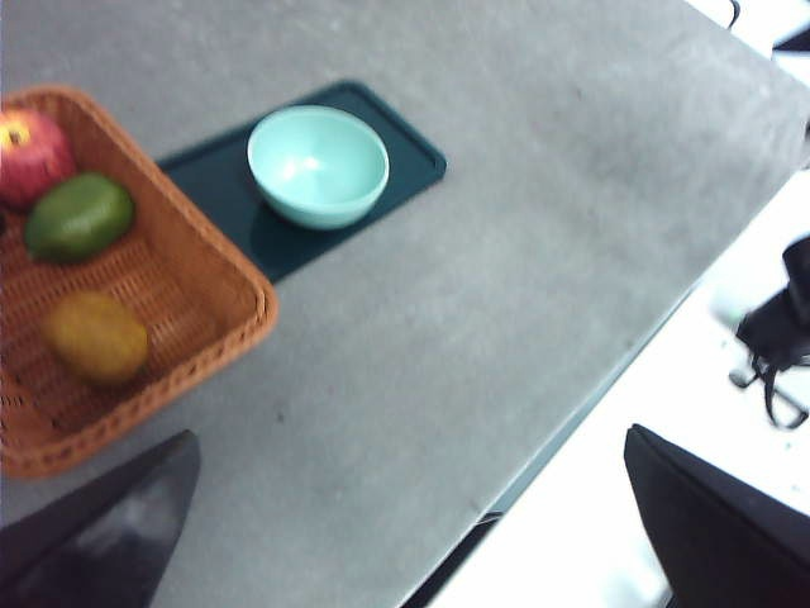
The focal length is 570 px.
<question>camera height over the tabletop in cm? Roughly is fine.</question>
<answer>roughly 42 centimetres</answer>
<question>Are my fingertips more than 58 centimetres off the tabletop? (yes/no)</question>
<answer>no</answer>
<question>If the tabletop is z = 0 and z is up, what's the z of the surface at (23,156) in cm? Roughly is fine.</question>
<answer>roughly 8 centimetres</answer>
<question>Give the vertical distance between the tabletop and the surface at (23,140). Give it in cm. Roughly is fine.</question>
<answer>roughly 8 centimetres</answer>
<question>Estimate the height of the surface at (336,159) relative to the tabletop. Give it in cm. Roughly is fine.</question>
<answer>roughly 2 centimetres</answer>
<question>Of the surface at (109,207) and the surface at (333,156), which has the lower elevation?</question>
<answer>the surface at (333,156)</answer>
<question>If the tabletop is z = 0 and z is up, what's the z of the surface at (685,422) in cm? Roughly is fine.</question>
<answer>roughly 0 centimetres</answer>
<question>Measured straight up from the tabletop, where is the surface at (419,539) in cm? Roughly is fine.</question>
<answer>roughly 0 centimetres</answer>
